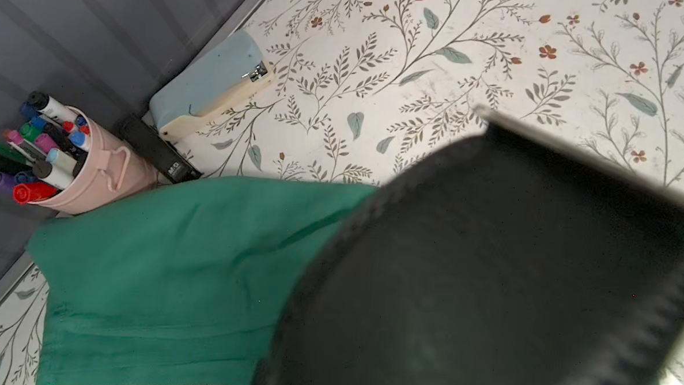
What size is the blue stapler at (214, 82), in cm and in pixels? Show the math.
Actual span ≈ 14.2 cm
Opposite edges: (155, 123), (261, 52)
Apparent span = sqrt((261 - 155)^2 + (123 - 52)^2) = 128 px
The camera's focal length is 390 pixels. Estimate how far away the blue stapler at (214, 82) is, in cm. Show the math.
Depth = focal length * actual span / apparent span = 390 * 14.2 / 128 = 43.3 cm
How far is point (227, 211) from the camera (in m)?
0.397
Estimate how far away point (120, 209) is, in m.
0.392
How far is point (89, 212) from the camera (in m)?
0.389
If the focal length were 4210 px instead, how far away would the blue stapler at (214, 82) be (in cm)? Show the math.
Depth = focal length * actual span / apparent span = 4210 * 14.2 / 128 = 467.0 cm
